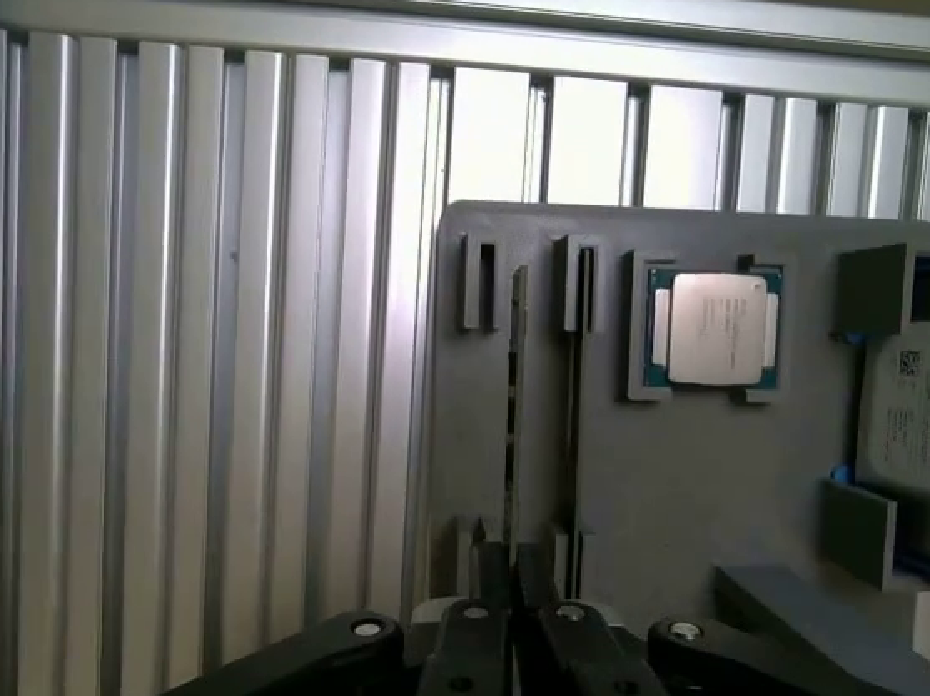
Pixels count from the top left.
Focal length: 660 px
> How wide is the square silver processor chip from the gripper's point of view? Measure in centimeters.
approximately 4 centimeters
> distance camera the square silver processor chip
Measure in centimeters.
approximately 25 centimeters
